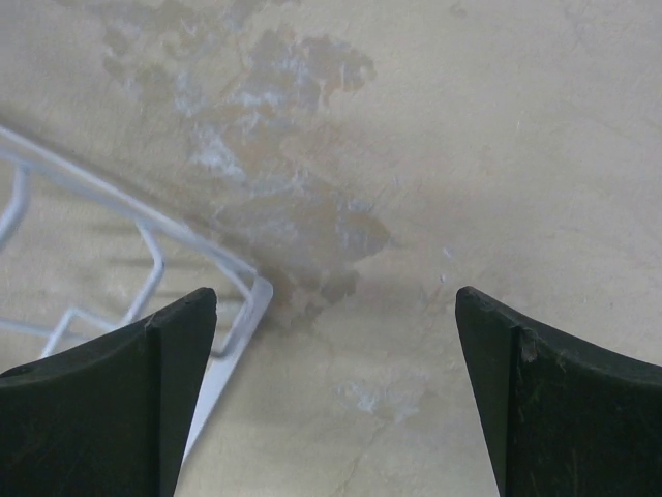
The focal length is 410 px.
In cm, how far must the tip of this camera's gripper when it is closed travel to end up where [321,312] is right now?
4.7

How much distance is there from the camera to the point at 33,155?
177mm

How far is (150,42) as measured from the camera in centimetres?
18.6

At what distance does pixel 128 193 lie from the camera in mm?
183

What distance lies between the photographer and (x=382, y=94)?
7.94 inches

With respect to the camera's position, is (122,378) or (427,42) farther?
(427,42)

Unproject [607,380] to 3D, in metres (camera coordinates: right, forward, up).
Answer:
(0.045, 0.067, -0.021)

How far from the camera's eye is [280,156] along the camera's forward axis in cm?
19.3

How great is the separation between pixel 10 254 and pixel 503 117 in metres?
0.24

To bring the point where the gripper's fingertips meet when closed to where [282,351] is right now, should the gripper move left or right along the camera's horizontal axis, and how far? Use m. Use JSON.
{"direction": "left", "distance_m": 0.025}

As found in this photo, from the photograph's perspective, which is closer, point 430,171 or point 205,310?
point 205,310

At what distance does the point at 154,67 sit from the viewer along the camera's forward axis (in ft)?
0.61

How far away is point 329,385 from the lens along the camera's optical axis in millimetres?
194

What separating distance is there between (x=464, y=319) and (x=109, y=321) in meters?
0.15

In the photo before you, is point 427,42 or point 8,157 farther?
point 427,42

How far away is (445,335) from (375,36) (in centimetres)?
15.4

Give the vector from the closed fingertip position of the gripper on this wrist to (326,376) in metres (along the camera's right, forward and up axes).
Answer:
(-0.004, 0.044, -0.043)

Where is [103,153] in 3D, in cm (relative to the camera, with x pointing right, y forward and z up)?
(-10.6, 18.2, 4.5)

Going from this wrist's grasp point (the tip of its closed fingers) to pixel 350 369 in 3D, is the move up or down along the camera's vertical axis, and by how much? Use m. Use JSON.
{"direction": "down", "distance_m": 0.040}

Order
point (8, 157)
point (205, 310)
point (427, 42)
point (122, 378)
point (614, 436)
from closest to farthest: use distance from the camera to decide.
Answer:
point (614, 436), point (122, 378), point (205, 310), point (8, 157), point (427, 42)

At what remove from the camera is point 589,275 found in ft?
0.71

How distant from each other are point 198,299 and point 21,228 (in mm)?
106

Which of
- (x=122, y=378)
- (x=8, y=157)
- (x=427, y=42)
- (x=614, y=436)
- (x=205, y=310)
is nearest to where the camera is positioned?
(x=614, y=436)

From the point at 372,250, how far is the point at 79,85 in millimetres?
154

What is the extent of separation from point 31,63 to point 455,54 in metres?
0.20

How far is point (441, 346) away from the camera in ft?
0.67

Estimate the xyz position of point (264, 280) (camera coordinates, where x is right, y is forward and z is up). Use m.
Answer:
(-0.035, 0.191, -0.012)
